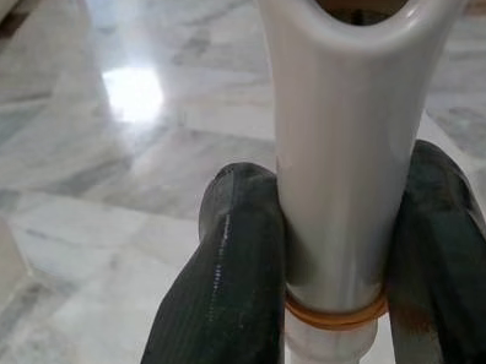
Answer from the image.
[request] What's farther from the viewpoint: pixel (x=313, y=199) or pixel (x=187, y=191)?
[reply] pixel (x=187, y=191)
[request] Is the white broom handle at pixel (x=346, y=54) more remote from the camera than pixel (x=230, y=148)?
[reply] no
[request] I need to know: is pixel (x=408, y=128) over 10 cm from the camera?
[reply] no
[request] How far off is pixel (x=345, y=179) from whoever took this picture in centimeters? No need to be exact. Digits only.
[reply] 7
[request] Quick one: depth of pixel (x=189, y=280) in centimeters? No need to be exact. Digits only.
[reply] 7
[request] Distance, the white broom handle at pixel (x=346, y=54) to pixel (x=187, y=191) in centimeters? No need to be exact. Digits only.
[reply] 110
[request] the depth at pixel (x=391, y=228) in centimeters? No need to be exact. Digits only.
[reply] 8
[request] Tell me the distance between pixel (x=189, y=280) and pixel (x=391, y=228). (Unit: centimeters) No need to be exact. Digits only.
[reply] 4
